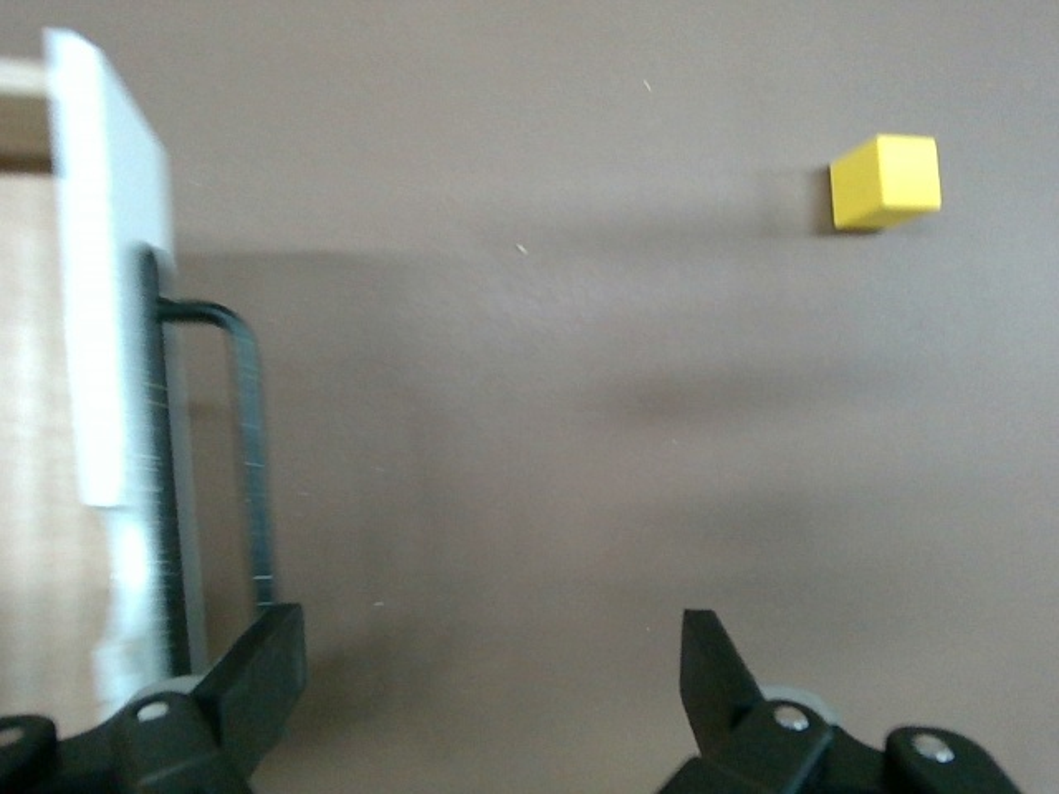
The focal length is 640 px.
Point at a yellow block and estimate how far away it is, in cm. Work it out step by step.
Position in the image: (884, 182)
Edge pixels: (883, 134), (888, 225)
Apparent size = √((888 - 883)² + (225 - 134)²) = 91 px
Actual size ≈ 6.2 cm
Distance from the camera = focal length × actual size / apparent size = 640 × 6.2 / 91 = 43.6 cm
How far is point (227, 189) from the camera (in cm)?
36.9
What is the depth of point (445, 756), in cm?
38.4
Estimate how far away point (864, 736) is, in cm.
45.4
